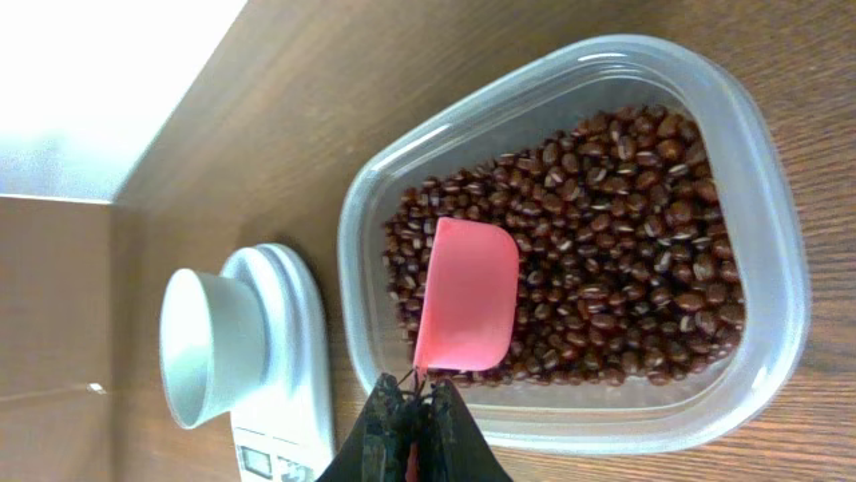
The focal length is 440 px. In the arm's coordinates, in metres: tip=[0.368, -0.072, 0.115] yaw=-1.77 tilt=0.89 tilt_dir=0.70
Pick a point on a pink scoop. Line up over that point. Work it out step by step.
Pink scoop: pixel (471, 287)
Going straight down, the gripper lands at: (584, 352)
Gap right in the image: about 0.002 m
Gap up in the image: about 0.024 m
Image right, in the arm's axes = (cos(yaw), sin(yaw)) = (cos(-1.77), sin(-1.77)) = (-0.198, -0.980)
Image up, in the arm's axes = (-sin(yaw), cos(yaw)) = (0.980, -0.198)
Move = gap right * image right + gap up * image up = 0.002 * (-0.198, -0.980) + 0.024 * (0.980, -0.198) = (0.023, -0.007) m
Goal = tip + move = (0.368, -0.072) + (0.023, -0.007) = (0.391, -0.079) m
Distance to move = sqrt(0.023^2 + (-0.007)^2) = 0.024 m
Lined up to begin with (within 0.02 m)? 0.024 >= 0.02, so no
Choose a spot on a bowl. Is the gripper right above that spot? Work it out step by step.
Bowl: pixel (610, 72)
Going straight down, the gripper lands at: (584, 352)
Gap right in the image: about 0.023 m
Gap up in the image: about 0.084 m
Image right, in the arm's axes = (cos(yaw), sin(yaw)) = (cos(-1.77), sin(-1.77)) = (-0.198, -0.980)
Image up, in the arm's axes = (-sin(yaw), cos(yaw)) = (0.980, -0.198)
Move = gap right * image right + gap up * image up = 0.023 * (-0.198, -0.980) + 0.084 * (0.980, -0.198) = (0.078, -0.039) m
Goal = tip + move = (0.368, -0.072) + (0.078, -0.039) = (0.446, -0.111) m
Distance to move = sqrt(0.078^2 + (-0.039)^2) = 0.087 m
Lined up (within 0.02 m)? 0.087 >= 0.02, so no
